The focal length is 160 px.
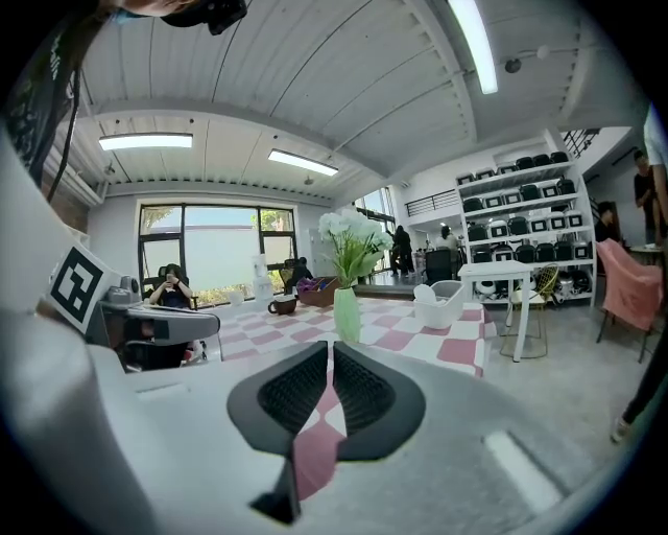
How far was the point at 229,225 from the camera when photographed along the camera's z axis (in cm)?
316.8

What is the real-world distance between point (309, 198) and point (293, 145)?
76.33 inches

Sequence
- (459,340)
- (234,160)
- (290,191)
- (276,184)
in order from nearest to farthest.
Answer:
1. (459,340)
2. (234,160)
3. (276,184)
4. (290,191)

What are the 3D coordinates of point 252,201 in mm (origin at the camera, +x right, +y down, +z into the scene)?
(-1795, -1425, 3235)

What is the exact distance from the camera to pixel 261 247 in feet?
11.719

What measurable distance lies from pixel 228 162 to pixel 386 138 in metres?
2.712

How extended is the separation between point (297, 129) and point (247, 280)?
3.152 metres

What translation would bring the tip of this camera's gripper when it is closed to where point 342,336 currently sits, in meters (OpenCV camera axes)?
(0.032, 0.101, 0.206)

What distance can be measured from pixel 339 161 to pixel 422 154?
165.0 cm

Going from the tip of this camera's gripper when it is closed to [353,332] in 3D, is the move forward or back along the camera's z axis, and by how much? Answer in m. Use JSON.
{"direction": "forward", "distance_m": 0.201}

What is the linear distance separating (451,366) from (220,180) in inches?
151.54

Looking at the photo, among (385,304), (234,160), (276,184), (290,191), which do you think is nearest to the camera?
(385,304)

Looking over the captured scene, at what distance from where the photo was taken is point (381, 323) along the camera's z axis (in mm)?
408

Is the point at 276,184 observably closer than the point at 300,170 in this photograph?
No

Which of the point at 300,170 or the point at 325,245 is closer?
the point at 300,170

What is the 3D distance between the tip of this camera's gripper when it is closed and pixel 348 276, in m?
0.213

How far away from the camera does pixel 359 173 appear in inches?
130.01

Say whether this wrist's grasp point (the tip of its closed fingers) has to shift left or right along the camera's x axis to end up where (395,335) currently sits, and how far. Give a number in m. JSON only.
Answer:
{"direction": "right", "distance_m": 0.152}

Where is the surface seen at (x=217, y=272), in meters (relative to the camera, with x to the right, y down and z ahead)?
(-2.463, 0.184, 2.997)

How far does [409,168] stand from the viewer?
273.4 centimetres

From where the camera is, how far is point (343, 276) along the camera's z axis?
31.4cm

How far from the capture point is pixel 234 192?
2.851 meters

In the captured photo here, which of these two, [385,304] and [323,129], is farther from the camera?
[323,129]

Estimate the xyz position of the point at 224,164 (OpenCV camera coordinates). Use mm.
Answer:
(-1839, -1721, 2163)

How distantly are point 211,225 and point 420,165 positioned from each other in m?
4.520

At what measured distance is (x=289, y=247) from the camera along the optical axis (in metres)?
4.119

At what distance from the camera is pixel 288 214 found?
4114 mm
